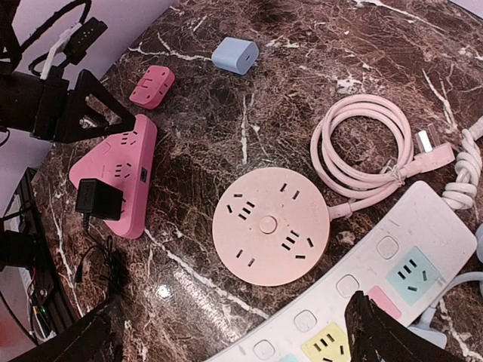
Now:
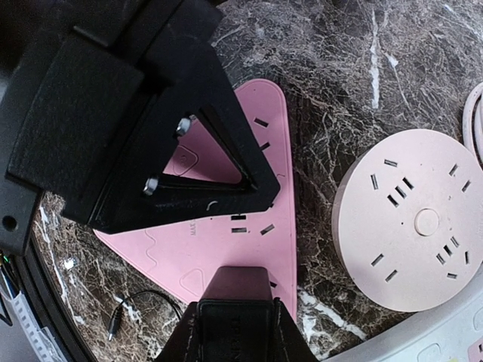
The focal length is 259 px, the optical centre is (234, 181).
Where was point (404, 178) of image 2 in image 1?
[247, 202]
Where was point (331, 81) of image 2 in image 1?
[217, 155]
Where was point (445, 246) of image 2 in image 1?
[287, 238]
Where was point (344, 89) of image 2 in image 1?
[225, 158]
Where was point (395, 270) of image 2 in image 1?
[253, 258]
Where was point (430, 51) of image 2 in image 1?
[284, 110]
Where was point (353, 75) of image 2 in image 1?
[230, 147]
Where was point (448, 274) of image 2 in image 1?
[296, 256]
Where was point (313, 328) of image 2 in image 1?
[230, 313]
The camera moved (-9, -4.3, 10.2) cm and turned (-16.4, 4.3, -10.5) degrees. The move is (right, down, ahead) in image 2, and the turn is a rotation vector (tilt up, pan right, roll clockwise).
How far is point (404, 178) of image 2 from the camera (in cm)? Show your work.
In image 1: (247, 202)
Lens distortion: too large to triangulate
Estimated depth ≈ 11.4 cm
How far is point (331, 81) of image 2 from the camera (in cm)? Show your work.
In image 1: (217, 155)
Lens distortion: too large to triangulate
Estimated depth ≈ 15.5 cm
